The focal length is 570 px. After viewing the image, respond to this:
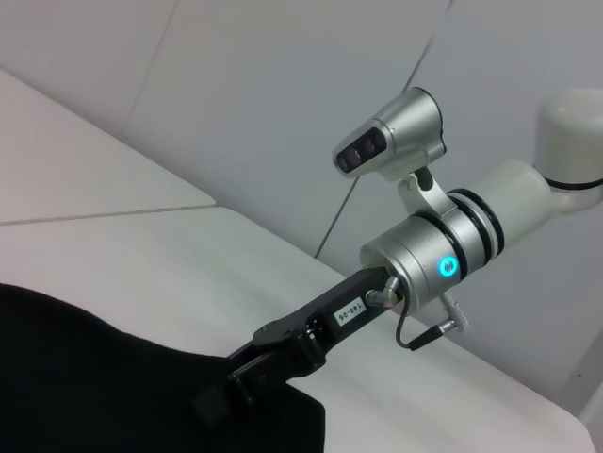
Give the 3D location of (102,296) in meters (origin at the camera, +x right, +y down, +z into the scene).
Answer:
(-0.153, 0.053, 0.457)

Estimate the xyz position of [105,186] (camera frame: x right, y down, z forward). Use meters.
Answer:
(-0.232, -0.054, 0.707)

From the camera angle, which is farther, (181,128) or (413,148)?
(181,128)

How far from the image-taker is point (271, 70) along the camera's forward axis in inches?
34.65

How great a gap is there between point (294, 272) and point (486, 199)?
14.17 inches

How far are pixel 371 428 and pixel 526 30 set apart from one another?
0.576m

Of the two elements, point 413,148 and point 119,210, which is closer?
point 413,148

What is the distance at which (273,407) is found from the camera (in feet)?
1.363

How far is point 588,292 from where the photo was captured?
0.783m

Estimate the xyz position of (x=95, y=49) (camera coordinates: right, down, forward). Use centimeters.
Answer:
(-33.1, -30.0, 96.2)

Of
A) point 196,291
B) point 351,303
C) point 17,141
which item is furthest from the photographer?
point 17,141

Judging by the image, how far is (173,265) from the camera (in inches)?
22.97

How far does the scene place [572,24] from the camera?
753mm

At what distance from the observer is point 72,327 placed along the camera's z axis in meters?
0.386

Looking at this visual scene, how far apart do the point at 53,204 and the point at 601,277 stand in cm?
68.8

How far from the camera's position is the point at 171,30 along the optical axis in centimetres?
92.1

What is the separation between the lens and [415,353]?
0.687 metres

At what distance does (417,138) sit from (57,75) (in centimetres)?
78.2

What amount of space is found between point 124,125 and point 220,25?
23.1 cm

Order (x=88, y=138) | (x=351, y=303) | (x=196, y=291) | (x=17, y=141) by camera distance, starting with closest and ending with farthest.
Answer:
(x=351, y=303) < (x=196, y=291) < (x=17, y=141) < (x=88, y=138)

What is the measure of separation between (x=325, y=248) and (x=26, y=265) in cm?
50.7

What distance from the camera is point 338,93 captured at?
2.800 feet

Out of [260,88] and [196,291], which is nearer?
[196,291]
